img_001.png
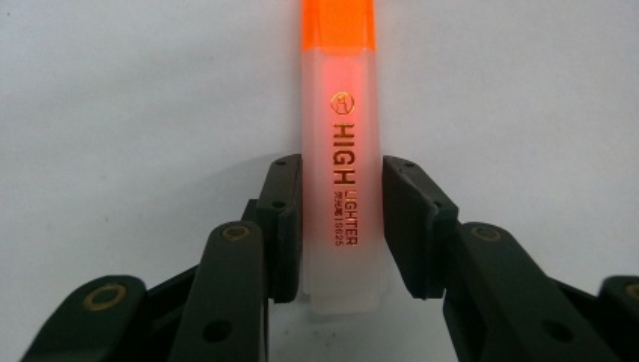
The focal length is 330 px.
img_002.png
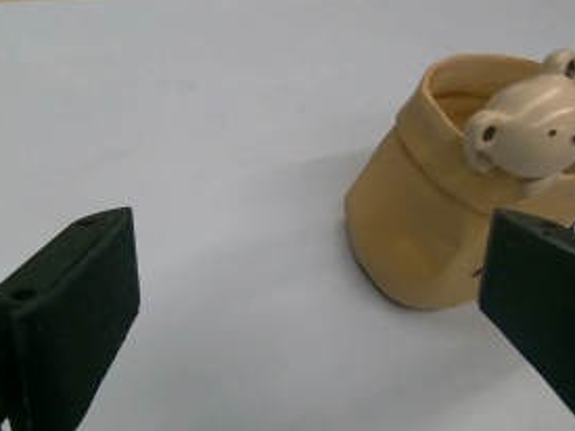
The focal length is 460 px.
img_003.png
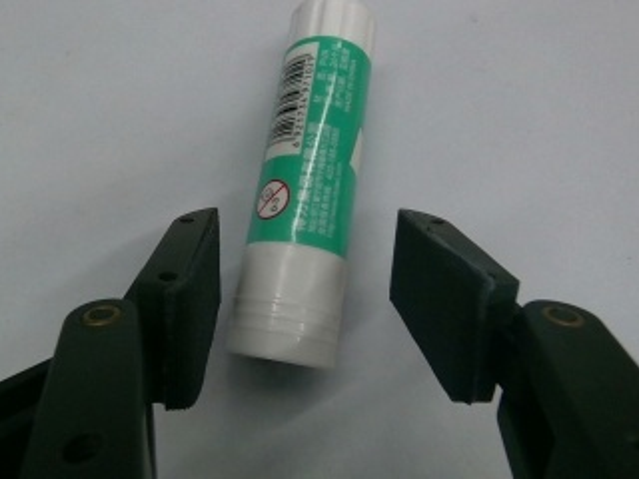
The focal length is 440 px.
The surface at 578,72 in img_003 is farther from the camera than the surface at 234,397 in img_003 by 39 millimetres.
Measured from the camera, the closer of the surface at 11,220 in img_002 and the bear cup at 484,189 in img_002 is the bear cup at 484,189 in img_002.
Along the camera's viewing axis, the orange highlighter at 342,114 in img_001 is 92 millimetres out.
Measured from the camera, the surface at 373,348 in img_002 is 174 millimetres away.
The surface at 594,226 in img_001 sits 120 millimetres from the camera.
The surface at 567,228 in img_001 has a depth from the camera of 119 millimetres.
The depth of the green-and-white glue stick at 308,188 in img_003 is 102 millimetres.
